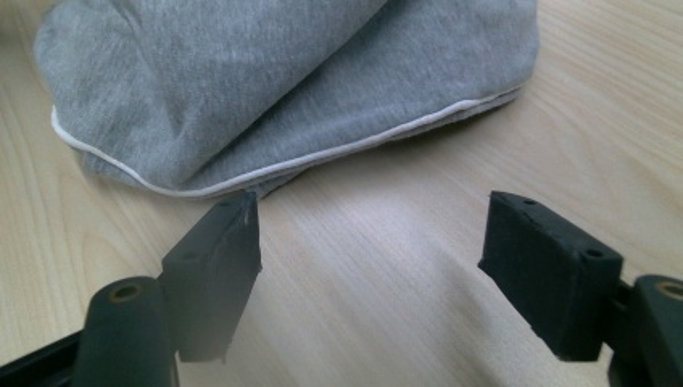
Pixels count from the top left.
Distance of the point at 540,273 from the lens? Roughly is fine.

Around 0.08 meters

Taking the point at 221,291 as the closer one, how much farther is the point at 91,284? Roughly is fine.

Around 0.07 meters

For this photo, is the point at 256,134 or the point at 600,271 closer to the camera?

The point at 600,271

Which is nearer in depth, the point at 508,113 or the point at 165,79?

The point at 165,79

